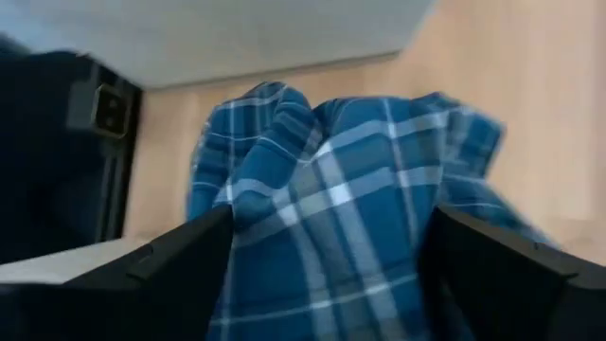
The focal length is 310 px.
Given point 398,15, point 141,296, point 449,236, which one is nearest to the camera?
point 141,296

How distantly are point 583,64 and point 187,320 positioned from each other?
43.9cm

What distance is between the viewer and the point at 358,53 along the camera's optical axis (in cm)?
30.8

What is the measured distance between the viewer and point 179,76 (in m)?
0.292

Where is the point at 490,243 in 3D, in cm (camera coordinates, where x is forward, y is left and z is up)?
(7.5, -4.6, -1.8)

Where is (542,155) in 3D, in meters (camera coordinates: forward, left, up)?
(0.316, -0.249, 0.017)

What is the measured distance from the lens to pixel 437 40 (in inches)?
12.86

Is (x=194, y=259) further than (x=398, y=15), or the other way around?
(x=398, y=15)

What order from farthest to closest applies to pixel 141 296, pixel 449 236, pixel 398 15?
pixel 398 15 → pixel 449 236 → pixel 141 296

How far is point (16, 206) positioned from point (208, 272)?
35.7 centimetres

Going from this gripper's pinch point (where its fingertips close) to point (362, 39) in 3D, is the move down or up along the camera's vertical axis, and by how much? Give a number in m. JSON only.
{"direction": "up", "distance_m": 0.139}

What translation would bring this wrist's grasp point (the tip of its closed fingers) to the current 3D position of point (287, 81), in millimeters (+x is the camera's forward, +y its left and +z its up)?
(216, 29, 114)

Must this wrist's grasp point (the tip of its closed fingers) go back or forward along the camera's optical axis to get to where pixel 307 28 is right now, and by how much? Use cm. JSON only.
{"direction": "forward", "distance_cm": 13.0}

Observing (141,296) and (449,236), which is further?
(449,236)

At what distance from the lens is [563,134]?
1.043 ft

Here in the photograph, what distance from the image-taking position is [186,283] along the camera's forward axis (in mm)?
73

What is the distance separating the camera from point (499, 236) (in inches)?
3.03

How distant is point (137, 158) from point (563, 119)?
0.453m

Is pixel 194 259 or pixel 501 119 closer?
pixel 194 259

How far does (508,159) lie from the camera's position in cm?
31.6

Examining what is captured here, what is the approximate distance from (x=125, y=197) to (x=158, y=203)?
0.118 feet

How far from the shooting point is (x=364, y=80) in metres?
0.324

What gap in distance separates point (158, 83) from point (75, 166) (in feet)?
0.404

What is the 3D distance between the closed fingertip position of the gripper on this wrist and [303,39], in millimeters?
196

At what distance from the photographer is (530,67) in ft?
1.064

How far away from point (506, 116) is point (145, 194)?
38.9 centimetres

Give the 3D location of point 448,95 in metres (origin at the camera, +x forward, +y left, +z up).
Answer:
(0.322, -0.152, 0.081)
